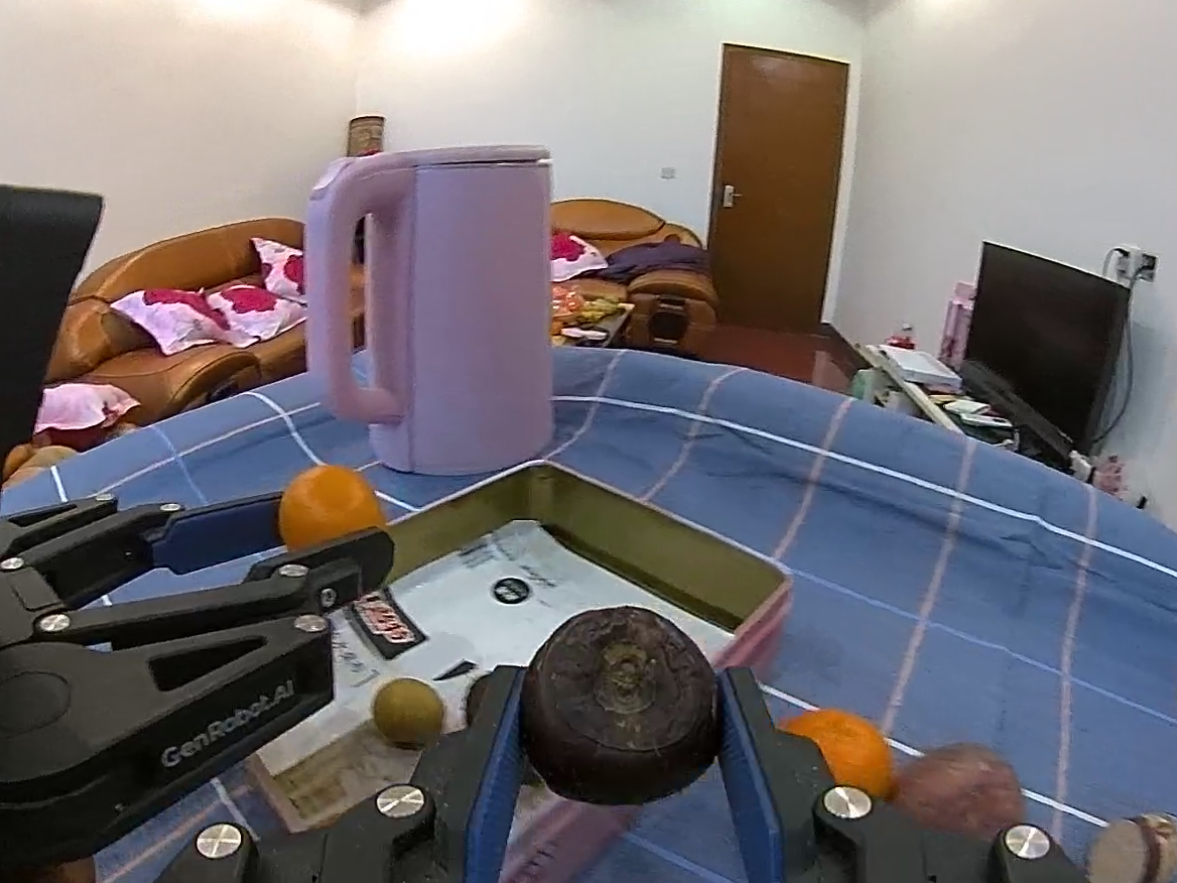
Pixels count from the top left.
To tow the orange at (x=329, y=504) farther from the blurred reddish-brown fruit at (x=961, y=785), which way should the robot drag it, left or right? left
Looking at a transparency of this image from its reverse side, is the blurred reddish-brown fruit at (x=961, y=785) to the right or left? left
If a flash went off at the camera, which object would its light reach last, the blurred reddish-brown fruit at (x=961, y=785) or the dark brown fruit at (x=623, y=701)? the blurred reddish-brown fruit
The orange at (x=329, y=504) would end up on which side, left or right, if the picture were turned through 180°? right
From this camera angle, which side of the dark brown fruit at (x=623, y=701) should you search to find the small olive-brown fruit at (x=407, y=712): right or left? left
Suppose the image were accidentally flipped horizontally. Would the dark brown fruit at (x=623, y=701) then show up to the left or right of the small olive-brown fruit at (x=407, y=712)? left
